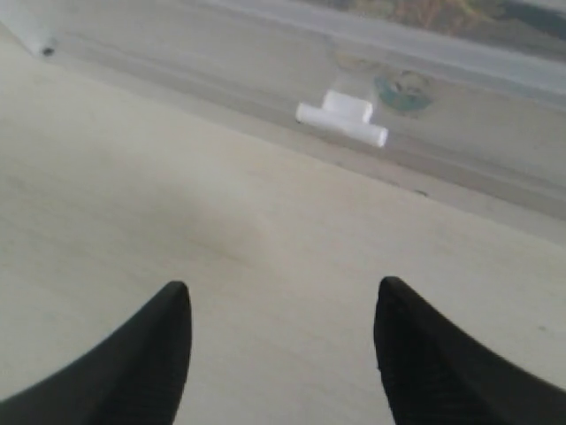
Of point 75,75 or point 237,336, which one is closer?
point 237,336

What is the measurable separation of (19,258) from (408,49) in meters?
0.174

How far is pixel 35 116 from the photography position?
21.3 cm

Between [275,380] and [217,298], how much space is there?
3.6cm

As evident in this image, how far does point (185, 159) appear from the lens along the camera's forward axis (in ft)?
0.618

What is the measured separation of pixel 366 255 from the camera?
0.159 metres

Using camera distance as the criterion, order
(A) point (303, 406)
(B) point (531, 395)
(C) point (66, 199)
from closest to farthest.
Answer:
(B) point (531, 395), (A) point (303, 406), (C) point (66, 199)

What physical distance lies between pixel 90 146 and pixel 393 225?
0.454ft

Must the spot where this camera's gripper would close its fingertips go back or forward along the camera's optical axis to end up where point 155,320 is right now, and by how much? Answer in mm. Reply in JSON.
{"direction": "back", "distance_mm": 21}

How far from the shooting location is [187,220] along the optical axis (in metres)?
0.177

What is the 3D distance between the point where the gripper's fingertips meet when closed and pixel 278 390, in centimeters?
4.3

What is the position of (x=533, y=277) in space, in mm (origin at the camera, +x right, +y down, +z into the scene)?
(83, 27, 145)

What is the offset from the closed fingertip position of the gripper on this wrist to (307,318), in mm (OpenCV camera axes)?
(10, 12, 34)

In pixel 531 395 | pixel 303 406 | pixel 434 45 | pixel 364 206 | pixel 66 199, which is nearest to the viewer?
pixel 531 395

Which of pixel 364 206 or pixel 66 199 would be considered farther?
pixel 66 199

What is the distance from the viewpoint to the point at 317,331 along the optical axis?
152 millimetres

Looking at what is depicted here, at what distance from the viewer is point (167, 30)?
0.183m

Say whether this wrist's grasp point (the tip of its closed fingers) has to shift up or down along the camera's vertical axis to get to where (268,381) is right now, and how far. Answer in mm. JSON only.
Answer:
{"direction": "down", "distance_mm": 31}

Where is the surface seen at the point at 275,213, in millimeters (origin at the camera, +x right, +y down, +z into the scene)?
(-2, 7, 171)

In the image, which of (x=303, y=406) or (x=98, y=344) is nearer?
(x=98, y=344)

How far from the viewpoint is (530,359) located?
137 mm

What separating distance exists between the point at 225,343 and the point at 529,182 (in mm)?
121

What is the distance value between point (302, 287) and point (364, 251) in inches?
1.04

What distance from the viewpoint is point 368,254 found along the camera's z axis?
0.158 m

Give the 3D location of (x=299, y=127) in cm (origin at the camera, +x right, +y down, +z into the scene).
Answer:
(0.7, -2.8, 18.2)

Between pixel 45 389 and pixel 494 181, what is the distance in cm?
14.9

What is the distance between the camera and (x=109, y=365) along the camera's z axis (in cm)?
7.6
